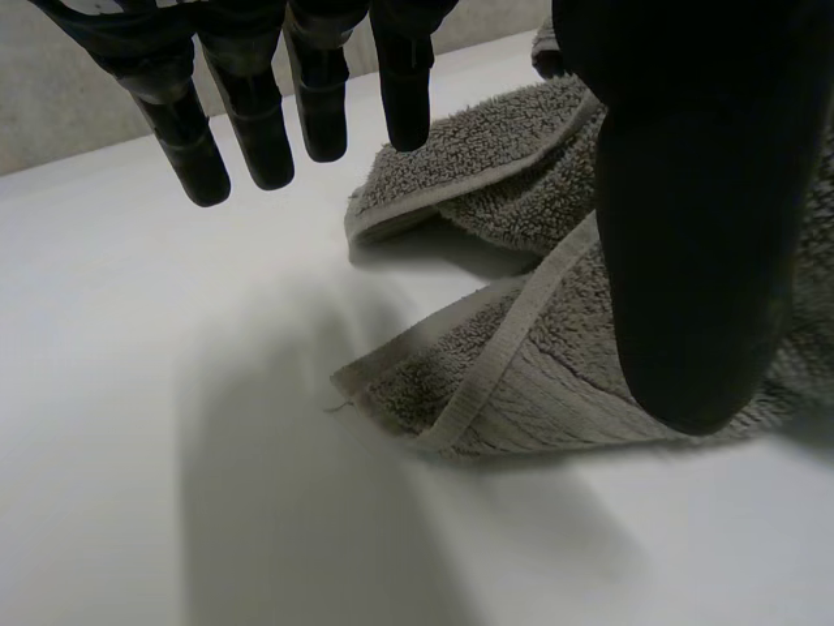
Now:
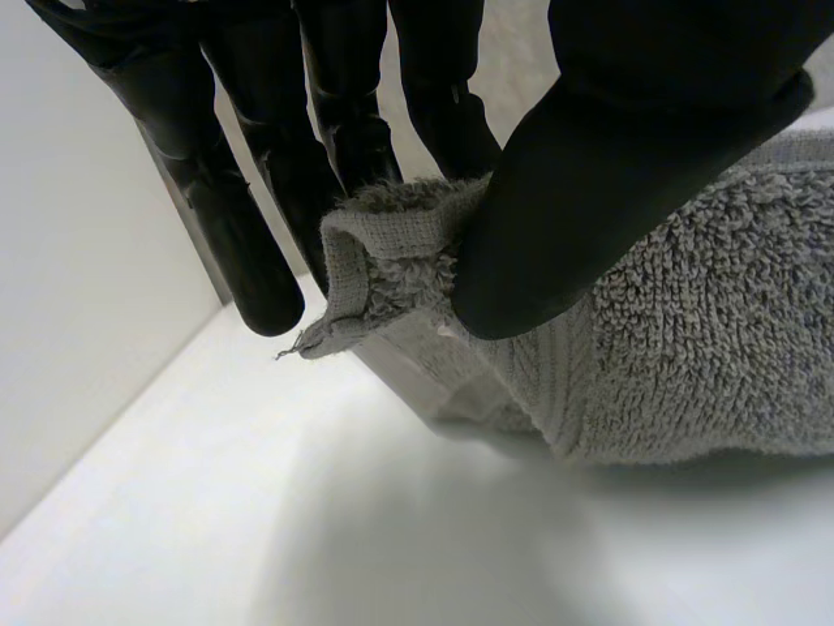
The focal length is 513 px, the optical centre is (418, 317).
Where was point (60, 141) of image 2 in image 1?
out of view
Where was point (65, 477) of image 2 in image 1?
out of view
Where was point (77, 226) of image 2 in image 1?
out of view
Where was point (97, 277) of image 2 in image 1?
out of view
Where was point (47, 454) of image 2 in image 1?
out of view
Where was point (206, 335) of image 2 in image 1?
out of view
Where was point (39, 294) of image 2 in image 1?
out of view
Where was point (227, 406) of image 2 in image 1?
out of view
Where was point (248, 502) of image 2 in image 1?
out of view
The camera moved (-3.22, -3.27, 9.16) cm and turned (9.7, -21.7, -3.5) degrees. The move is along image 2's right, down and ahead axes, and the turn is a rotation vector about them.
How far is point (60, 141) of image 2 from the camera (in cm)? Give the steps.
In image 1: out of view, so can't triangulate
Estimated depth ≈ 46.2 cm
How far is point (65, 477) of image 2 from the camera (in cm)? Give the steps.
In image 1: out of view, so can't triangulate
Estimated depth ≈ 35.3 cm
